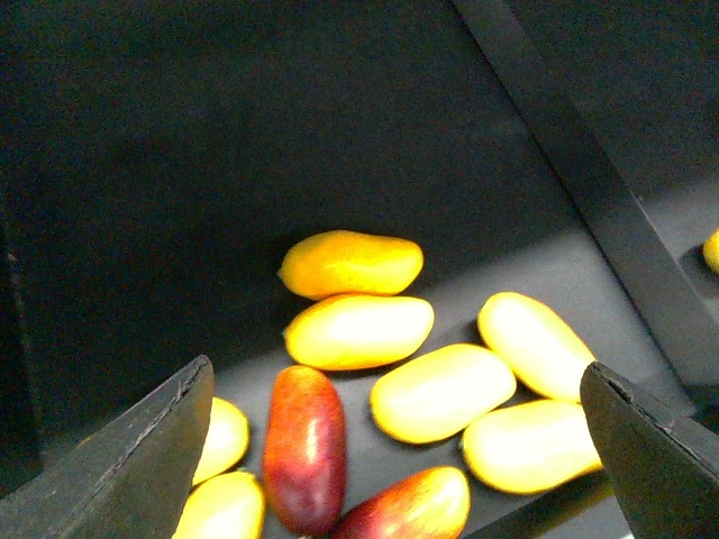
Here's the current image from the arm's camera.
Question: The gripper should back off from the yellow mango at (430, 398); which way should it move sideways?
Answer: Left.

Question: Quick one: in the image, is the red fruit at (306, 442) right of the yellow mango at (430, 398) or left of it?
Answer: Left.

